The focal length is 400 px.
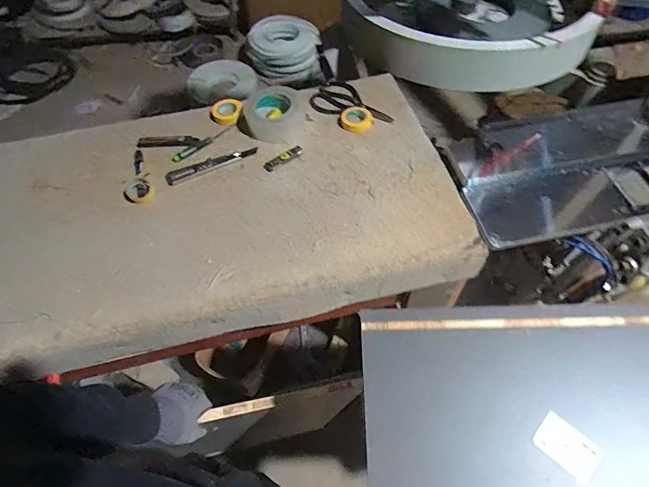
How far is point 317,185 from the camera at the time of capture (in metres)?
0.790

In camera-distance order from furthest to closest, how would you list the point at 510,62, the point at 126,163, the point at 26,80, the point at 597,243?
1. the point at 26,80
2. the point at 510,62
3. the point at 126,163
4. the point at 597,243

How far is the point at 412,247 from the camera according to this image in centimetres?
70.0

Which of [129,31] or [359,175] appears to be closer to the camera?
[359,175]

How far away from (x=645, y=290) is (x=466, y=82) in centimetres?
84.3

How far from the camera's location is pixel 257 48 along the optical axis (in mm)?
2368

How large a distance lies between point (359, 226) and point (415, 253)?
11.2 centimetres

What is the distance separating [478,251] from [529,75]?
844 mm

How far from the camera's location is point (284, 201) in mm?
770

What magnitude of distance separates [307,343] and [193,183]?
25.67 inches

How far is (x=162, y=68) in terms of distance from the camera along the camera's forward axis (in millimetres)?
2556

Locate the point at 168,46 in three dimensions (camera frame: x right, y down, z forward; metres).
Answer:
(-0.949, -1.195, 2.456)

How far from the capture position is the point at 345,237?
71.5 centimetres

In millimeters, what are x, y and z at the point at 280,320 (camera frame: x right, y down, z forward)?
(-77, 136, 716)

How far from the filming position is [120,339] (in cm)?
64.1

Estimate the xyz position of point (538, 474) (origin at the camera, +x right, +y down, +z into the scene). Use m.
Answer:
(0.496, 0.535, 0.940)

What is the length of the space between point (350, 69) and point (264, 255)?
35.51 inches

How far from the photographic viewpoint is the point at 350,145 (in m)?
0.842

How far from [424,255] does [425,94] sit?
1.065 meters

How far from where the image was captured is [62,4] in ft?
5.778

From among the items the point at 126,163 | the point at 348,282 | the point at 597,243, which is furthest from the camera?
the point at 126,163

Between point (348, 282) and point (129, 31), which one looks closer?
point (348, 282)

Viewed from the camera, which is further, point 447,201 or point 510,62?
point 510,62
